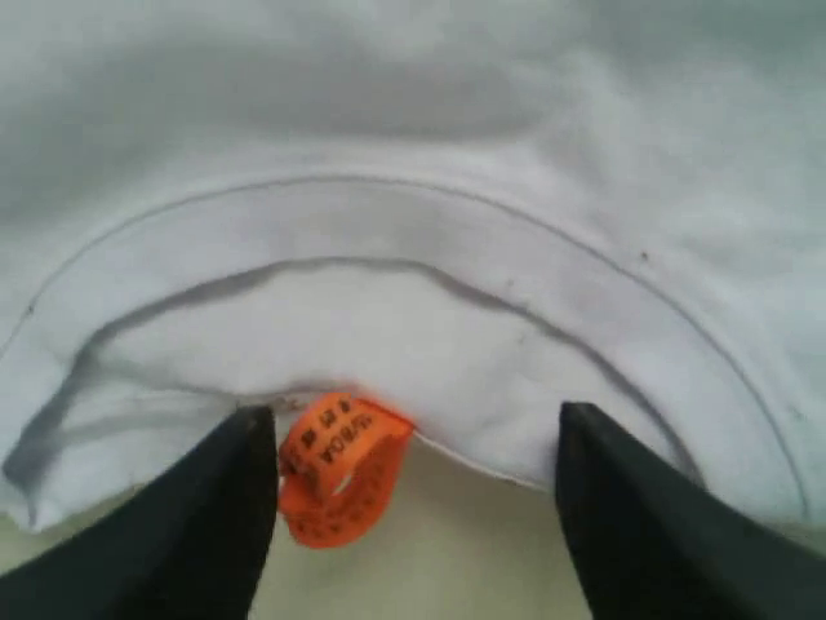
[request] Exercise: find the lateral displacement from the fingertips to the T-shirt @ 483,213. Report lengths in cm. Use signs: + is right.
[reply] 1.4
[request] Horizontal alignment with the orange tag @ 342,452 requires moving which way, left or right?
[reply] left
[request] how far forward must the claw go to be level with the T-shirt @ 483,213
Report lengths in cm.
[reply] 3.4
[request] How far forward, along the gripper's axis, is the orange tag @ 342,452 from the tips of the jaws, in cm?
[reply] 1.3
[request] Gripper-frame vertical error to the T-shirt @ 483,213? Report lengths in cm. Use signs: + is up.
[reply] 3.7
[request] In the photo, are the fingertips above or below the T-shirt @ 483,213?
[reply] below
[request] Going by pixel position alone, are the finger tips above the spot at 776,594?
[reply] yes
